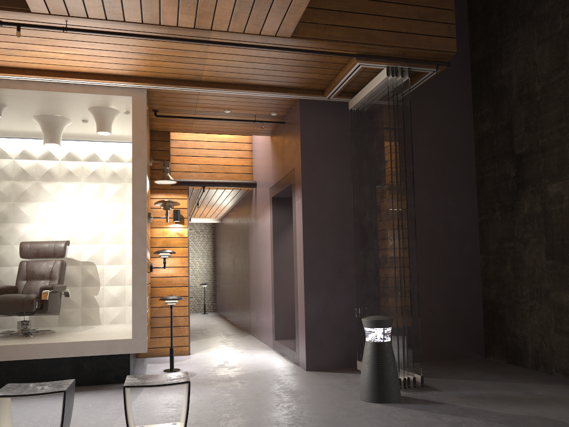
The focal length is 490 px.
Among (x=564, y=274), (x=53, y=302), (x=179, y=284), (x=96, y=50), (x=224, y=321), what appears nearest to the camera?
(x=96, y=50)

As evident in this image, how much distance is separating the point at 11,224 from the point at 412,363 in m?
5.09

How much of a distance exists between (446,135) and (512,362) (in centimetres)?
277

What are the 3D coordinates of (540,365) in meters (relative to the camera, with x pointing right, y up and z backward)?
(2.65, -1.32, -5.10)

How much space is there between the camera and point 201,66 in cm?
470

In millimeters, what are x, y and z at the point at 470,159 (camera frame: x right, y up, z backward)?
(2320, 980, -6123)

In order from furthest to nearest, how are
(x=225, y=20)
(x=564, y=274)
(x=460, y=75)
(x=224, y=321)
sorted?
(x=224, y=321), (x=460, y=75), (x=564, y=274), (x=225, y=20)

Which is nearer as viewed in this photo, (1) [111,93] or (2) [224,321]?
(1) [111,93]

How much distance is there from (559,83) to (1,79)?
5434 millimetres

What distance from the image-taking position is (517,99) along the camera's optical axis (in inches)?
213

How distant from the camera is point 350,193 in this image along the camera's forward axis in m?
5.70

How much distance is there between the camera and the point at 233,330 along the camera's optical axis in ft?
31.2

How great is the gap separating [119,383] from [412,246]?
10.5 feet

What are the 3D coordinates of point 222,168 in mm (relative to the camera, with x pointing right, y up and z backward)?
(-1055, 1181, -8383)

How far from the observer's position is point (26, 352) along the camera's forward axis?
4632 millimetres

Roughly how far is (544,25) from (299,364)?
4437 millimetres

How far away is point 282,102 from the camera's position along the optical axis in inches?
225

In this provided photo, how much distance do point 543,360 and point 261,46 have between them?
4.15m

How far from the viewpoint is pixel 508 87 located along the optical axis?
5.54 metres

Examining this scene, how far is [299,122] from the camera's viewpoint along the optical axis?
5.62 meters

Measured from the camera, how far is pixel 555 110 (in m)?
4.89

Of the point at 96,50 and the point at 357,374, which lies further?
the point at 357,374

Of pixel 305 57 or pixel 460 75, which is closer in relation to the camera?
pixel 305 57
